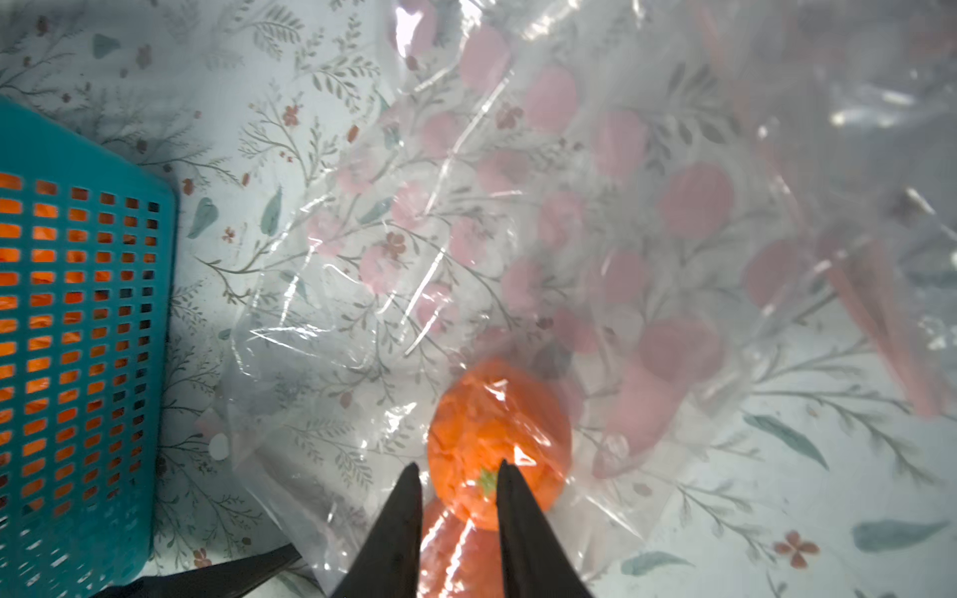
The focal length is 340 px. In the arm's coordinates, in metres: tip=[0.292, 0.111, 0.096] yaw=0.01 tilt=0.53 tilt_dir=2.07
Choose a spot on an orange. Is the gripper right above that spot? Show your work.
Orange: pixel (497, 435)
Spot straight below the gripper: (497, 421)
Offset right in the image ≈ 0.000 m
Offset up in the image ≈ -0.005 m
Image right, in the arm's axes = (cos(yaw), sin(yaw)) = (cos(0.01), sin(0.01)) = (1.000, 0.010)
Image up, in the arm's axes = (-sin(yaw), cos(yaw)) = (-0.010, 1.000)
Move = offset right * image right + offset up * image up = 0.000 * (1.000, 0.010) + (-0.005) * (-0.010, 1.000) = (0.000, -0.005) m
Goal = tip + move = (0.292, 0.111) + (0.000, -0.005) = (0.292, 0.106) m
Length of the move = sqrt(0.000^2 + (-0.005)^2) = 0.005 m
Lined up (within 0.02 m)? 0.005 < 0.02, so yes
